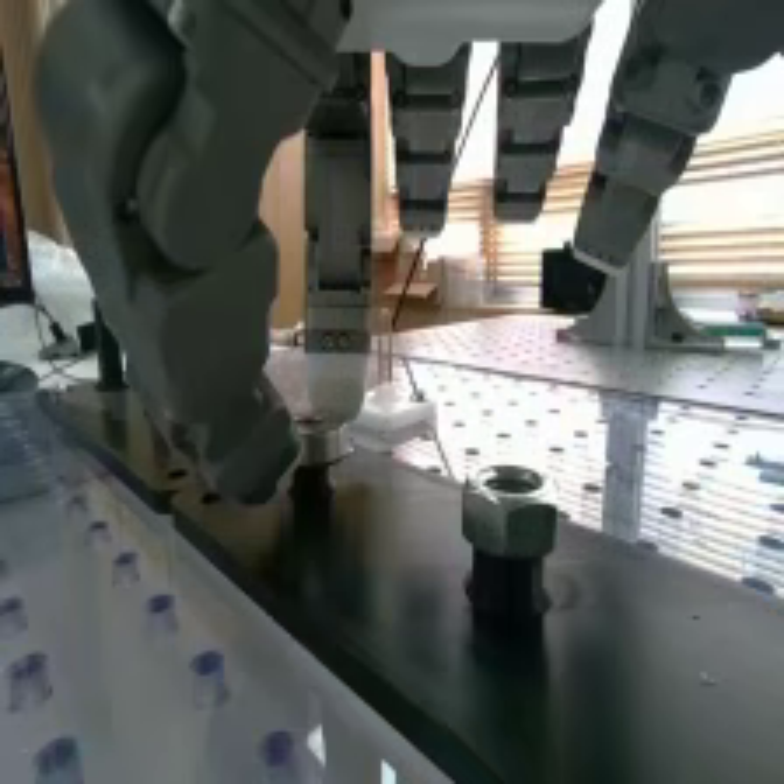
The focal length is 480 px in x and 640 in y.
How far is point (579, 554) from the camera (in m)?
0.114
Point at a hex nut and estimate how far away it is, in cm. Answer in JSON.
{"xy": [509, 512], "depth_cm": 9.1}
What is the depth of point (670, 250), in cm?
229.8
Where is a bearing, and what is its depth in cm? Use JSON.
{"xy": [320, 446], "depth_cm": 13.9}
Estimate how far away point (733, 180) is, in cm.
211.2
